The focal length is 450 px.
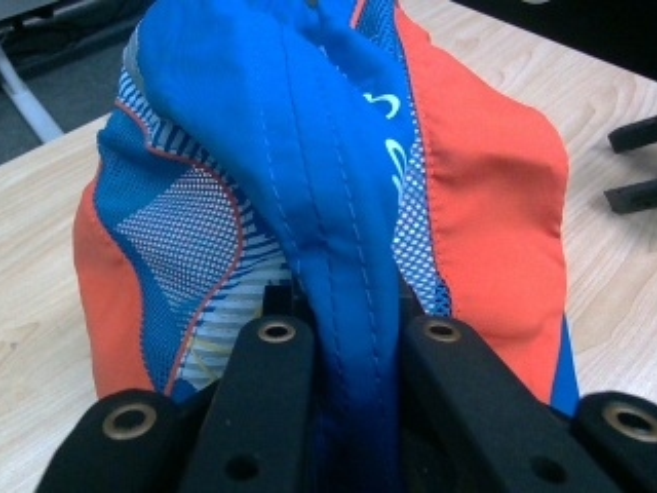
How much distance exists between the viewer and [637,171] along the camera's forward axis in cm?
43.7

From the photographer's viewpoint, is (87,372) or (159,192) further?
(87,372)

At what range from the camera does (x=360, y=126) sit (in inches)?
3.62

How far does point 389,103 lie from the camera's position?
0.128 meters

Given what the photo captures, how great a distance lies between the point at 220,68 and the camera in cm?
9.5

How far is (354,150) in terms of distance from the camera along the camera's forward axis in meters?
0.086

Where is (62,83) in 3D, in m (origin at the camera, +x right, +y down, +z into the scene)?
(-0.952, -0.586, 1.514)

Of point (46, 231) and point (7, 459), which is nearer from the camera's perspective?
point (7, 459)

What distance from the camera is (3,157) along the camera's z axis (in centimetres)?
127.6

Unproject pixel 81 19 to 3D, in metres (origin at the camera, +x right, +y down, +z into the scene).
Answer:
(-1.038, -0.954, 1.779)

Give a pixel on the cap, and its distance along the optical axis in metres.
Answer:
[339, 185], 0.084 metres

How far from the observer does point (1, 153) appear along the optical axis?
128.4cm

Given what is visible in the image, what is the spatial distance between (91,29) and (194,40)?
2.066m

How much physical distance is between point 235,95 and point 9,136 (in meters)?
1.624

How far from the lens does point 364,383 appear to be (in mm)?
80

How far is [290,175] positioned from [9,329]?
1.073ft

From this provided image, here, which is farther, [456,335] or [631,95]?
[631,95]
